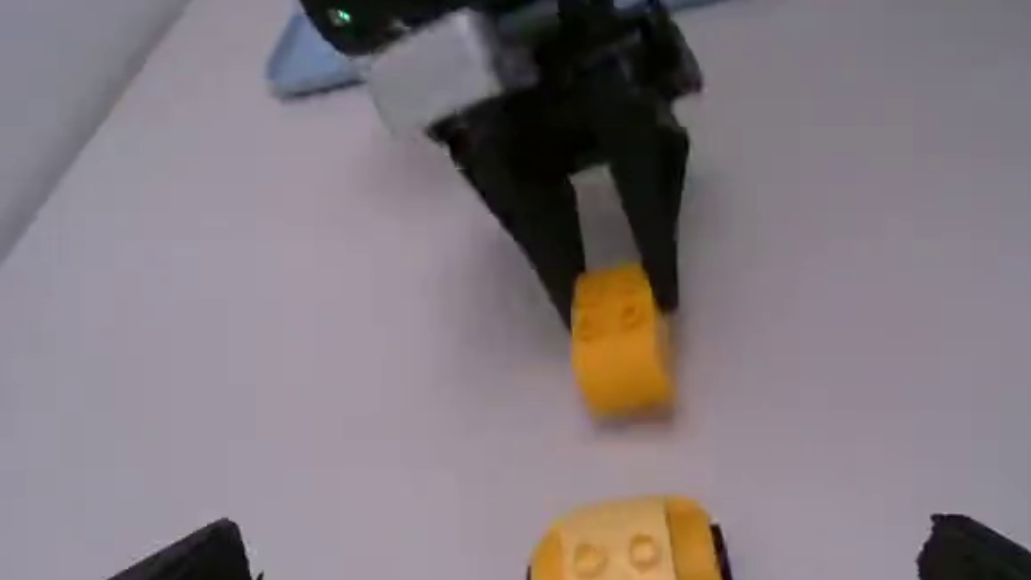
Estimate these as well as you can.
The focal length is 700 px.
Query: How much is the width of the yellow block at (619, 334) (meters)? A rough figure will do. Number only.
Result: 0.03
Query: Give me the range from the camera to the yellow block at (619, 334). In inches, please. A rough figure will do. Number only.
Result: 10
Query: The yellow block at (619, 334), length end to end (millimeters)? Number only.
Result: 55
